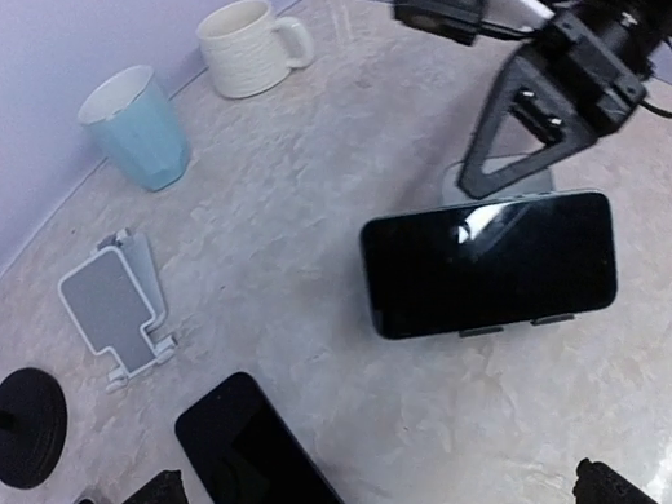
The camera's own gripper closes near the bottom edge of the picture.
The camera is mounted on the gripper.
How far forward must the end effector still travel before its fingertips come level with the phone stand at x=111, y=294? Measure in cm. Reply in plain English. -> Roughly 20.7 centimeters ahead of the tips.
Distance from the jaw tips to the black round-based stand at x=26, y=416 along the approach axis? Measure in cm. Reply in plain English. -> Close to 15.1 centimeters.
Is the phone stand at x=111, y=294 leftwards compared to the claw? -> Yes
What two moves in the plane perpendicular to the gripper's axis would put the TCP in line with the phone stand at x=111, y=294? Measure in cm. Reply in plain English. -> To line the gripper up with the phone stand at x=111, y=294 in its own frame, it should move 20.0 centimeters to the left and 6.2 centimeters down.
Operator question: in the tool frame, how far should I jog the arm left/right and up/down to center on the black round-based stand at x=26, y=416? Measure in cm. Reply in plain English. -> You'd move 29.8 centimeters to the left and 15.4 centimeters down.
